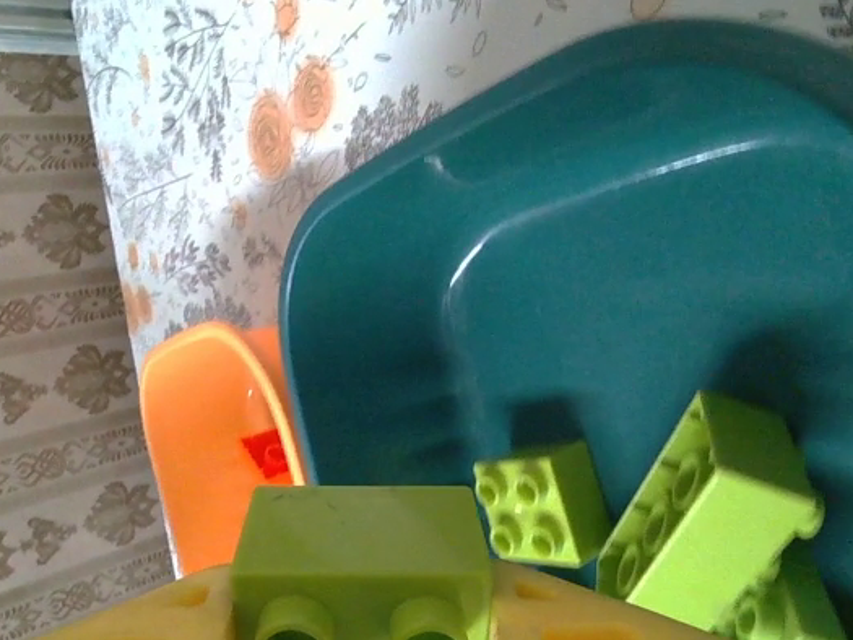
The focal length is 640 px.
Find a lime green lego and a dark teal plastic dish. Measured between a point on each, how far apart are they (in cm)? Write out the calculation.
Lime green lego: pixel (363, 582), depth ≈ 7.5 cm
Dark teal plastic dish: pixel (626, 233), depth ≈ 16.5 cm
Difference in the image plane ≈ 9.1 cm
Depth difference = 16.5 − 7.5 = 9.0 cm
Straight-line distance = √(difference in the image plane² + depth difference²) = √(9.1² + 9.0²) = 12.8 cm
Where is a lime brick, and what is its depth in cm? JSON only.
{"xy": [723, 501], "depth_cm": 12.7}
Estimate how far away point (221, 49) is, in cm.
32.0
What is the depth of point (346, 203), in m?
0.160
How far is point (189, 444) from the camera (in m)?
0.344
